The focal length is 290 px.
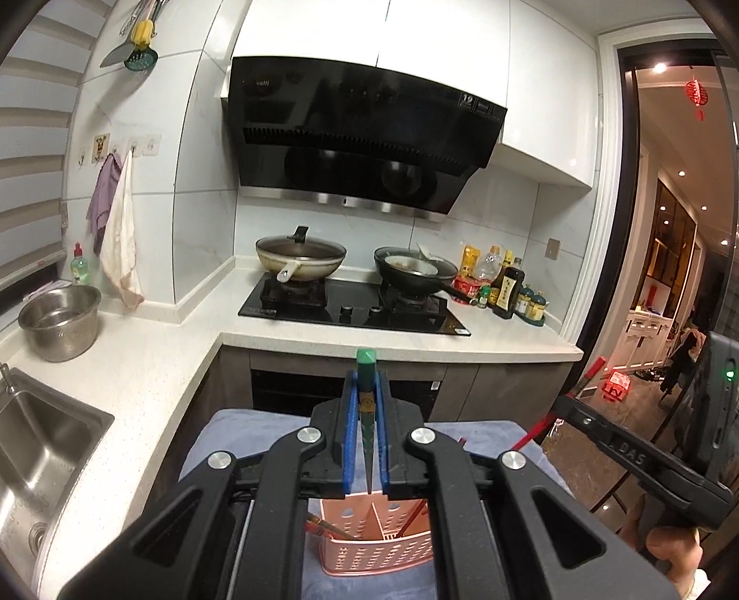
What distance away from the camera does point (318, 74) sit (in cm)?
66.5

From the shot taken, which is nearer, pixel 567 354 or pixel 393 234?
pixel 567 354

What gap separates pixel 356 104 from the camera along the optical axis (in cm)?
75.0

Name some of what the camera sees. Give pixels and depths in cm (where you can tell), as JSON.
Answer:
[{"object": "sink", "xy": [32, 453]}, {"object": "steel bowl", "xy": [62, 322]}, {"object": "green chopstick", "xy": [366, 361]}, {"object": "pink perforated utensil basket", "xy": [380, 550], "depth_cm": 22.4}]

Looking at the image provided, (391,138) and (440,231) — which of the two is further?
(440,231)

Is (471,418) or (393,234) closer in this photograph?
(471,418)

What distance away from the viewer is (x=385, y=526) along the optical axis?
29.9 cm

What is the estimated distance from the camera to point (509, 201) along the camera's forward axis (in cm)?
130.3

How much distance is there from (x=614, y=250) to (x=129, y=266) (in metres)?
1.64

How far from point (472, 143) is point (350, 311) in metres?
0.70

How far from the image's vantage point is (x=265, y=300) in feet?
3.02

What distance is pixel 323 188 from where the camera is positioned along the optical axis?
1098 millimetres

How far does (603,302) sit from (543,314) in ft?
1.06

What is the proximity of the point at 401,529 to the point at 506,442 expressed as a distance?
0.37m

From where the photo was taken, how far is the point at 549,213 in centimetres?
121.5

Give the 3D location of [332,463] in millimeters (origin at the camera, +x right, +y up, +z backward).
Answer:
(-10, -44, -69)

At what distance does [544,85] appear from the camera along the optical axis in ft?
2.43

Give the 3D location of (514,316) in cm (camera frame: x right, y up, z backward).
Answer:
(66.8, -7.5, -122.7)
